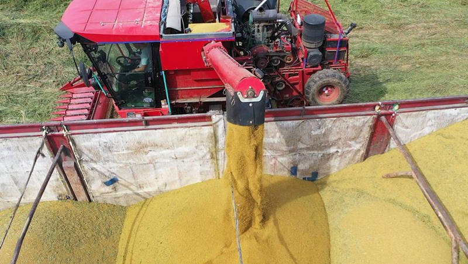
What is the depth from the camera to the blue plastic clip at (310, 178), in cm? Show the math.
Opposite edges: (303, 179), (317, 172)
Physical span across the line of sight ≈ 25.5 cm
Span in pixels = sqrt((317 - 303)^2 + (179 - 172)^2) = 16 px
Focal length ≈ 340 px
Distance = focal length * physical span / span in pixels = 340 * 25.5 / 16 = 541.9 cm
